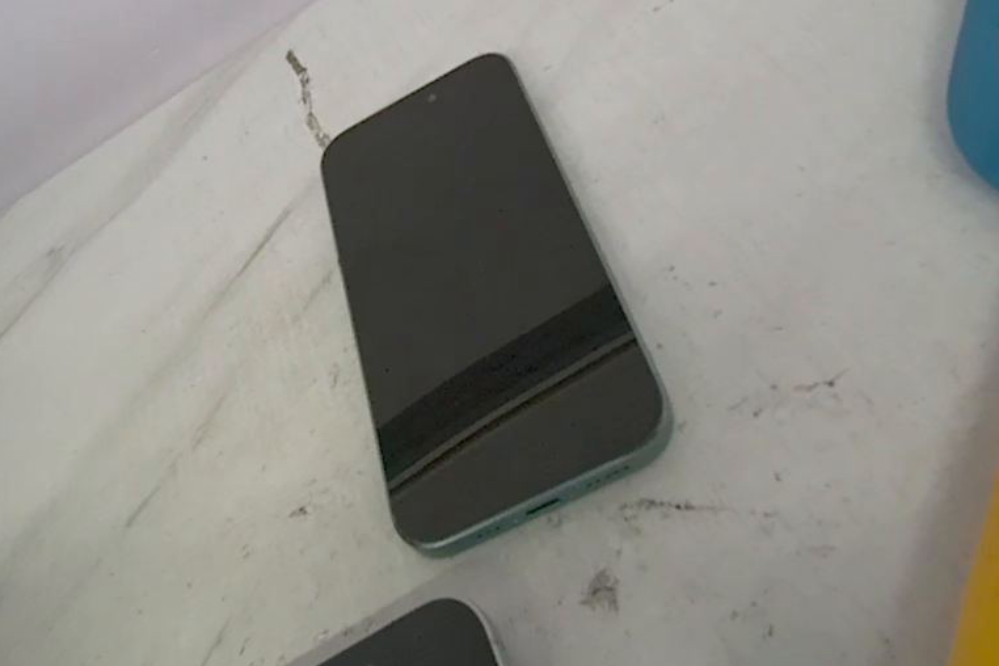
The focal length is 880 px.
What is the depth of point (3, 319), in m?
0.342
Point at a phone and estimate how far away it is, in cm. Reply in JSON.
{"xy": [519, 408], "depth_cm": 21.7}
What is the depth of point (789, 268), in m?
0.215
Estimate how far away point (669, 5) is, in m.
0.284
